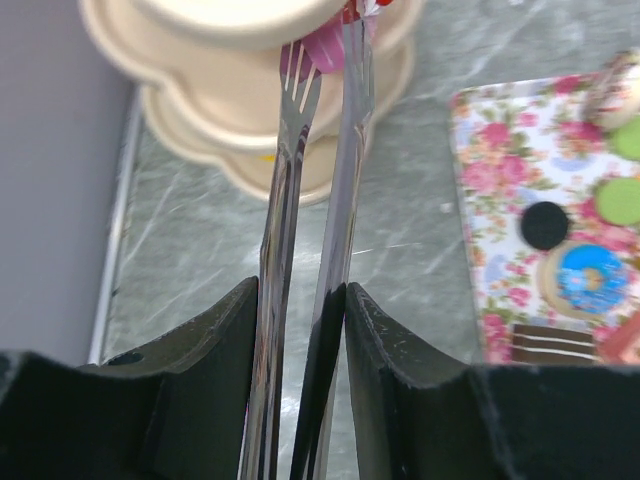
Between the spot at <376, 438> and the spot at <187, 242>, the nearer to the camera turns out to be the spot at <376, 438>.
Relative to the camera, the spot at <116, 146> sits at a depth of 44.0 cm.
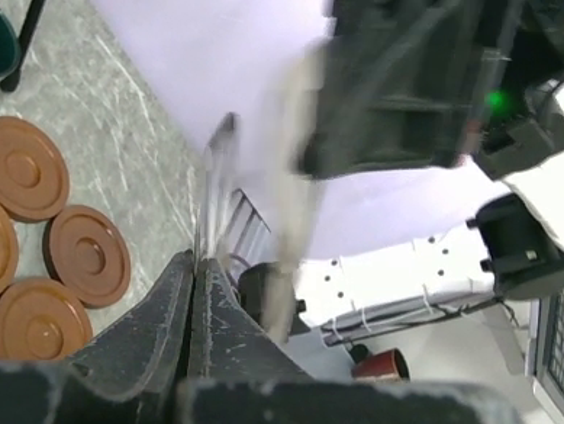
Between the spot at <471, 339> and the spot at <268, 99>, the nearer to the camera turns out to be the spot at <268, 99>.
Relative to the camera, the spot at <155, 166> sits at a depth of 74.5 cm.
